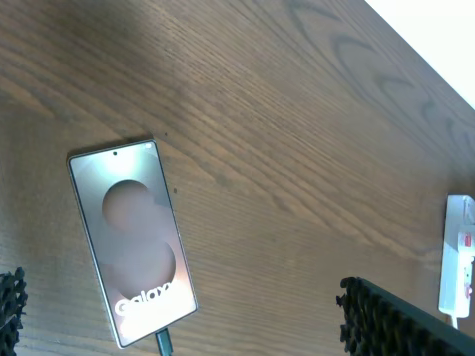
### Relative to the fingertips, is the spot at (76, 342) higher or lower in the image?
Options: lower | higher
lower

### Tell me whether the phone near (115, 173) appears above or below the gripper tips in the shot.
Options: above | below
above

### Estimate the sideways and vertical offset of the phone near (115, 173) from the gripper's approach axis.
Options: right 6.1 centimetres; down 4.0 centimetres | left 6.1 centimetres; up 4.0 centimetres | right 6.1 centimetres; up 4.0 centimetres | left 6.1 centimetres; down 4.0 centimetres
left 6.1 centimetres; down 4.0 centimetres

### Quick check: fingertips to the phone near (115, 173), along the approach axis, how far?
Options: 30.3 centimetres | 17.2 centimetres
17.2 centimetres

